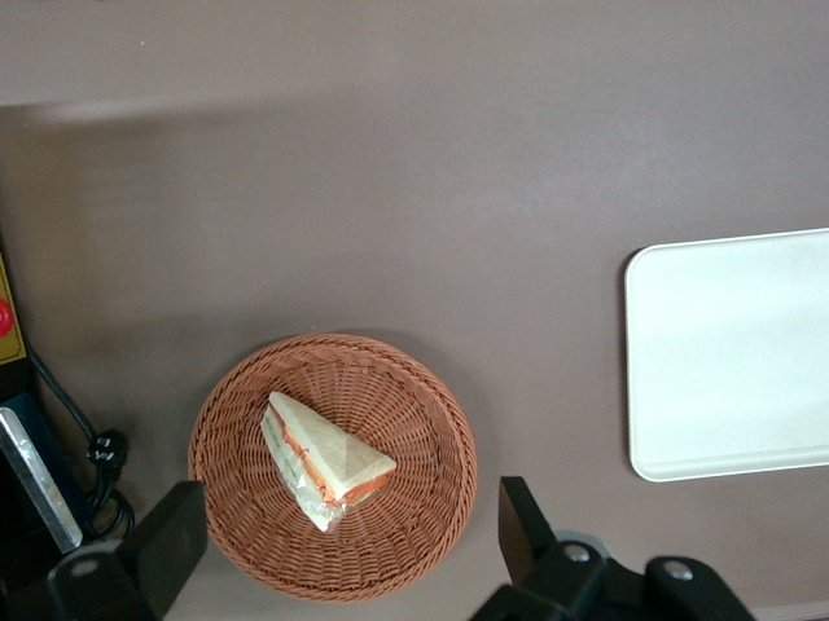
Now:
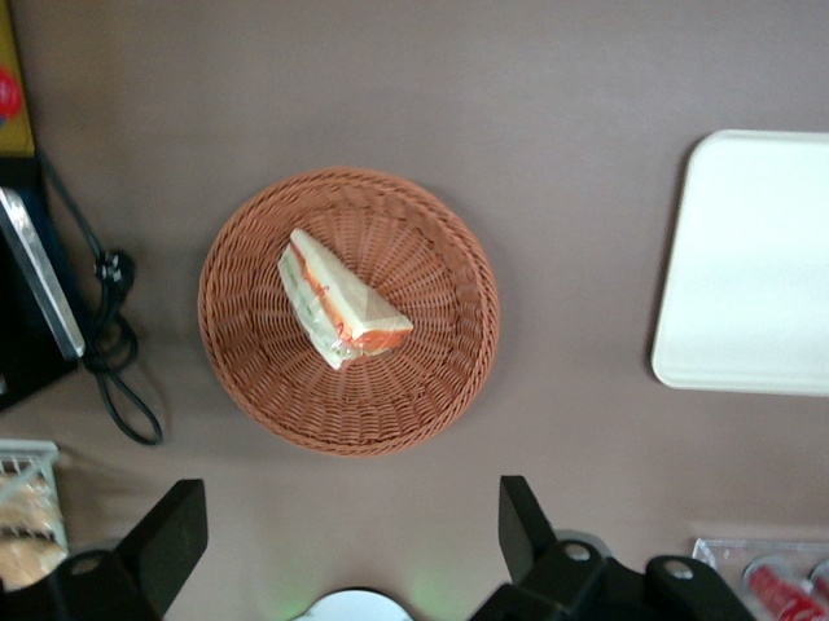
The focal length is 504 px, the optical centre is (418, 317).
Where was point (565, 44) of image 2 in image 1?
[493, 194]
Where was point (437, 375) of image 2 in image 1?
[427, 505]
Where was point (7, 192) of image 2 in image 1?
[5, 413]
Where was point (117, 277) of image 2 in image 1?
[110, 457]
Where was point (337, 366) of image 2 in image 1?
[324, 528]
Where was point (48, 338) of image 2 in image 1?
[46, 529]
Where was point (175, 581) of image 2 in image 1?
on the gripper
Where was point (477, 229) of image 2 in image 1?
[442, 363]
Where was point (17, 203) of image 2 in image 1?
[13, 421]
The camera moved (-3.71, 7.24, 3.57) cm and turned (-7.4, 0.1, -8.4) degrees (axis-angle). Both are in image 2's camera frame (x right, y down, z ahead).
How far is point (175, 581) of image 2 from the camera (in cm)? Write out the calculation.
Match in image 1: it moves with the camera, so can't triangulate
Depth by eye ≈ 12.4 cm
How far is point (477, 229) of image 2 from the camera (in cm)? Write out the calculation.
Match in image 1: (442, 363)
Lens distortion: small
With the camera's turn undone = (442, 363) rotated by (7.4, -0.1, 8.4) degrees = (439, 301)
Shift in y = 301 - 229 = 72 px
Pixels from centre = 301 - 317 = -16 px
Depth = (focal length × move down - pixels from centre × move ahead) / shift = (504 × 7.24 - (-16) × 3.57) / 72 = (3648.96 - (-57.12)) / 72 = 3706.08 / 72 = 51.5 cm
